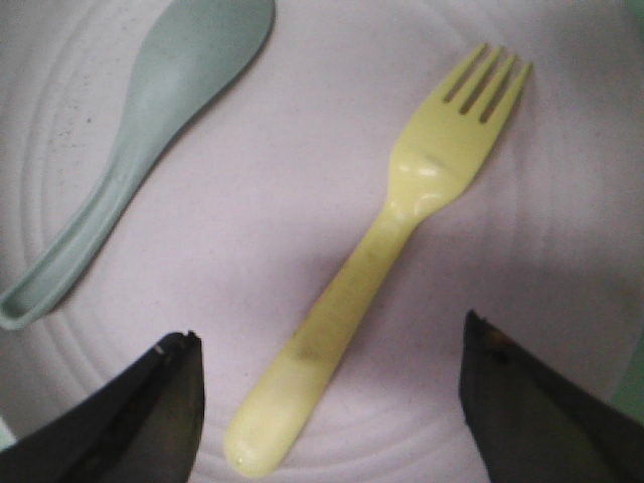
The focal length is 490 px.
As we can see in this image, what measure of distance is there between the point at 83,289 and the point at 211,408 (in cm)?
6.6

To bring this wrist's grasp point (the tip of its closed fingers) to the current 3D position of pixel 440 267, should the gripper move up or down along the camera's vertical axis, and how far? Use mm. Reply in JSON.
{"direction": "up", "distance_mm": 20}

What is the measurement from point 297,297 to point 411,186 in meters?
0.06

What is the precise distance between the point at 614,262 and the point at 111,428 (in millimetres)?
144

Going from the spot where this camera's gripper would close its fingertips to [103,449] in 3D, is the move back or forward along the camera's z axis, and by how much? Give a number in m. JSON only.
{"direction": "back", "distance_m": 0.046}

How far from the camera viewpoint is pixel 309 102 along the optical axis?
0.555 ft

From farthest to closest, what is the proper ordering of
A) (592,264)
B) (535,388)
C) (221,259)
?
(221,259) → (592,264) → (535,388)

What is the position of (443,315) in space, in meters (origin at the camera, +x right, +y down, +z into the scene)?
(0.041, 0.028, 0.164)

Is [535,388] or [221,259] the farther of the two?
[221,259]

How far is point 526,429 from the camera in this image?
8.3cm

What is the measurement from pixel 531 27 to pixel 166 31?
0.384 feet

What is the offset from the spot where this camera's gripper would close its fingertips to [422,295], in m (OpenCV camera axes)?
(0.032, -0.010, 0.049)

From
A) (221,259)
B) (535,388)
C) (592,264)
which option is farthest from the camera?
(221,259)

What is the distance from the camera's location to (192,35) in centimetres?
16.2

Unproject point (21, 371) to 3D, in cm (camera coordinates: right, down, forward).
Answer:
(-10.4, 5.0, 17.5)

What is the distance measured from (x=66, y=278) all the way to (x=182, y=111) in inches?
2.93

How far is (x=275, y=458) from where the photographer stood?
0.17m

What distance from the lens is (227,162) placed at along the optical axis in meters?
0.18

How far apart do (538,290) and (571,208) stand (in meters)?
0.03

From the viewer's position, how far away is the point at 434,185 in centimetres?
15.3

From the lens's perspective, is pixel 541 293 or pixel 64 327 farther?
pixel 64 327

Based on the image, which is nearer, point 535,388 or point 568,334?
point 535,388

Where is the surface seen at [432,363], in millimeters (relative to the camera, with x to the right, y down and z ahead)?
(38, 44, 165)

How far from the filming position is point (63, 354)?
0.600 feet

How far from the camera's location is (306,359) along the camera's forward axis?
0.17 meters

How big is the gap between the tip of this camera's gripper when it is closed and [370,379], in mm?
58

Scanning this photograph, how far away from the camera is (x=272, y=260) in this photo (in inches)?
6.86
